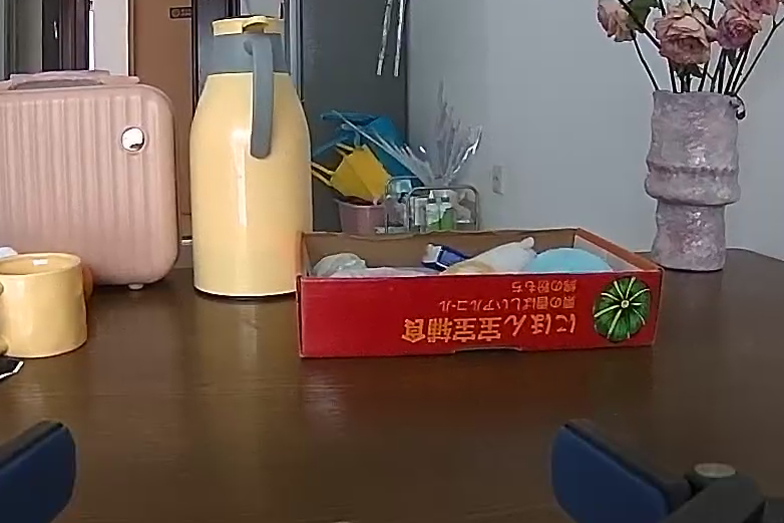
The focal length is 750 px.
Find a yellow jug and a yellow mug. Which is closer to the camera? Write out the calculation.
Yellow jug: pixel (237, 194), depth: about 81.4 cm
Yellow mug: pixel (31, 307), depth: about 62.2 cm
Depths: 62.2 < 81.4
Closer to the camera: yellow mug
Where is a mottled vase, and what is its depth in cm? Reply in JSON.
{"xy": [692, 184], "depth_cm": 90.1}
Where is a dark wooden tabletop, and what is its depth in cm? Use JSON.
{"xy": [322, 425], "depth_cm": 50.0}
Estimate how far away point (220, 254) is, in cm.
83.2
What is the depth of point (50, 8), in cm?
433.1
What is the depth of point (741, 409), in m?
0.48
